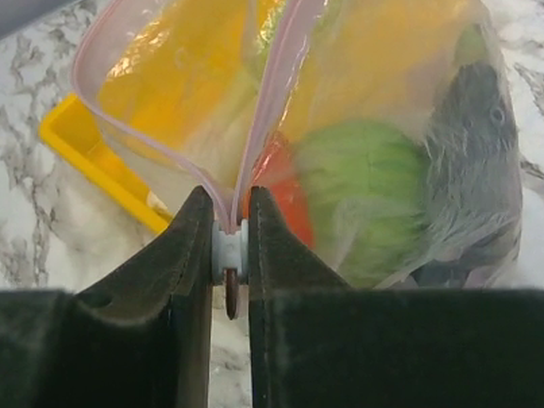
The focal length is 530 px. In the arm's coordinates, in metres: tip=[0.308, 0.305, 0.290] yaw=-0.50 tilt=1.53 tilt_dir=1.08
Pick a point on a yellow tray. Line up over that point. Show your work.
Yellow tray: at (69, 131)
Where the gripper would land: (315, 396)
Gap right in the picture: about -0.204 m
Gap up in the picture: about 0.218 m
Picture right, in the arm's axes = (cos(yaw), sin(yaw)) = (cos(-0.50), sin(-0.50)) = (0.878, -0.479)
Picture up, in the arm's axes = (-sin(yaw), cos(yaw)) = (0.479, 0.878)
Move = gap right * picture right + gap up * picture up = -0.204 * (0.878, -0.479) + 0.218 * (0.479, 0.878) = (-0.075, 0.289) m
Goal = tip + move = (0.308, 0.305) + (-0.075, 0.289) = (0.233, 0.594) m
Distance to move = sqrt((-0.075)^2 + 0.289^2) = 0.299 m
Lined up before moving (within 0.02 m)? 0.299 >= 0.02, so no
